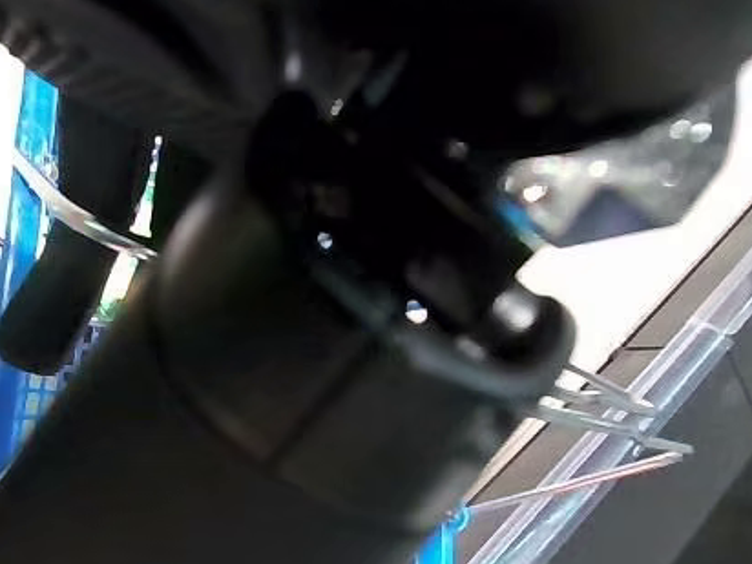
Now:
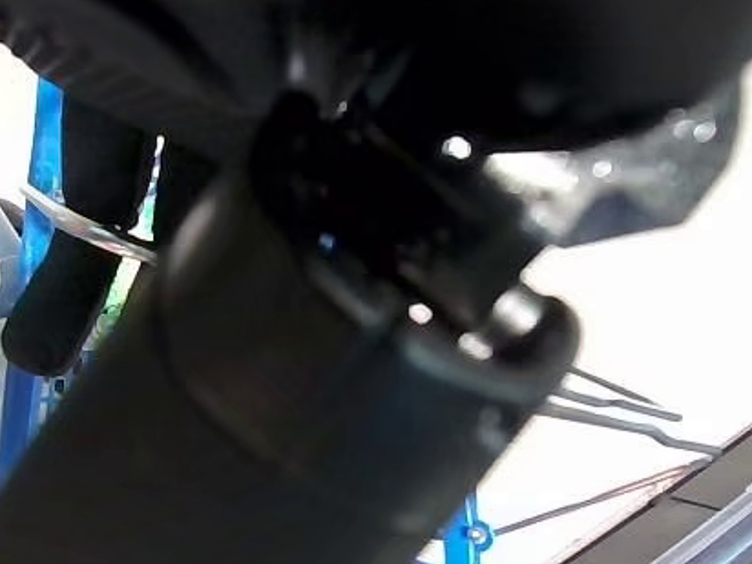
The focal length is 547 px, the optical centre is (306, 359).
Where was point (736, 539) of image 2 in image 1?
[683, 367]
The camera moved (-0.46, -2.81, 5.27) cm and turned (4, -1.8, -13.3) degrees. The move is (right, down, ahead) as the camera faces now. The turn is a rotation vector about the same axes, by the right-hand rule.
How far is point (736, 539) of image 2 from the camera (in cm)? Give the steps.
In image 1: (683, 367)
Lens distortion: small
Without the rotation = (683, 367) rotated by (-4, 1.8, 13.3) degrees = (695, 497)
Disparity in y = 497 − 539 = -42 px
Pixels from centre = 497 − 359 = 138 px
Depth = (focal length × move down − pixels from centre × move ahead) / disparity = (547 × (-2.81) − 138 × 5.27) / (-42) = (-1537.07 − 727.26) / (-42) = -2264.33 / (-42) = 53.9 cm
